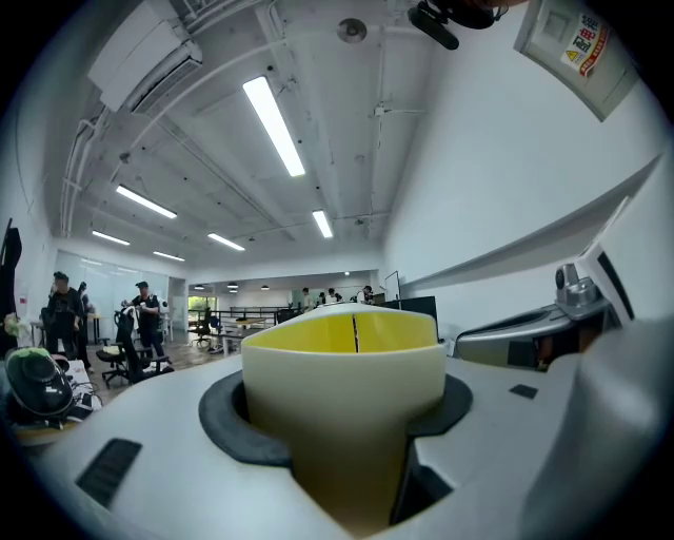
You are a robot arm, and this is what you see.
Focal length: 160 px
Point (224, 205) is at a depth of 3.22 meters.
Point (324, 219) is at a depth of 3.05 meters.
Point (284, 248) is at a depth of 5.09 meters.
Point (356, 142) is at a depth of 1.90 meters.
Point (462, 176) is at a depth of 0.94 meters.
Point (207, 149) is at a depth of 1.65 meters.
